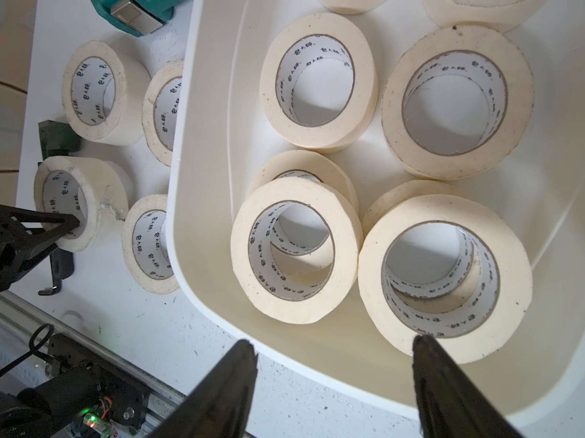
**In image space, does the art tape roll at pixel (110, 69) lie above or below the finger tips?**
Above.

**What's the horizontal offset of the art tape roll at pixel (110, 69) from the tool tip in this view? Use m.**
Left: 0.275 metres.

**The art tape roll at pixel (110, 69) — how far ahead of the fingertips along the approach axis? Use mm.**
Approx. 288 millimetres.

